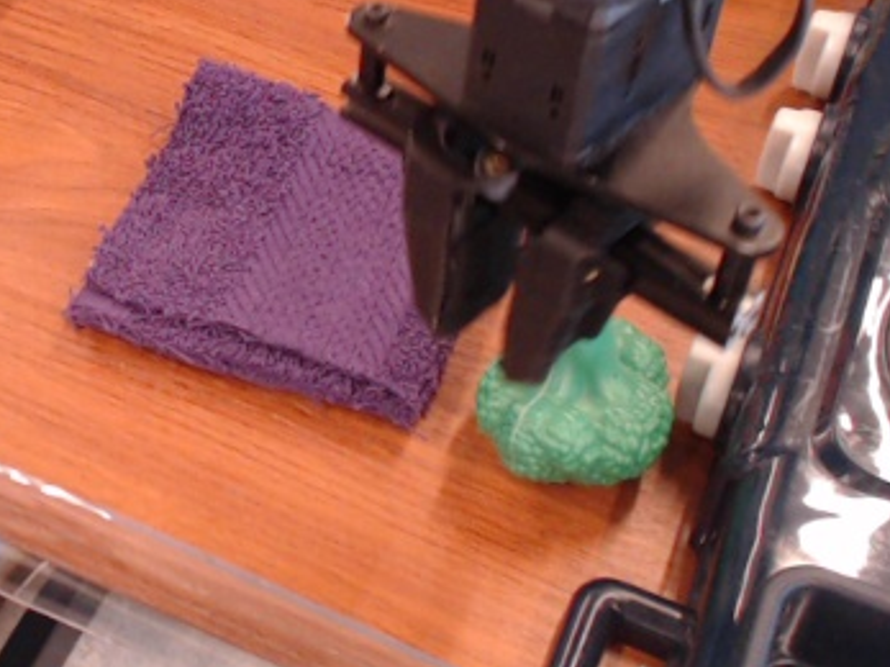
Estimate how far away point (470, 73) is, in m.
0.31
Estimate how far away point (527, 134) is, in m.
0.30
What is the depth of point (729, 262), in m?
0.29
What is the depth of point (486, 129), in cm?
31.1
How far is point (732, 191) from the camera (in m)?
0.29
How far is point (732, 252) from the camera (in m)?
0.29
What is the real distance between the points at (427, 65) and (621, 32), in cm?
5.2
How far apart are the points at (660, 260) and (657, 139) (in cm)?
2.4
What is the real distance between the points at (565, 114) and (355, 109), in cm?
6.8
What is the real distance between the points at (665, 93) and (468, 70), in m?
0.04
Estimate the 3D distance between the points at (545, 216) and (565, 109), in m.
0.04
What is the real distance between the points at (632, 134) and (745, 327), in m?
0.04
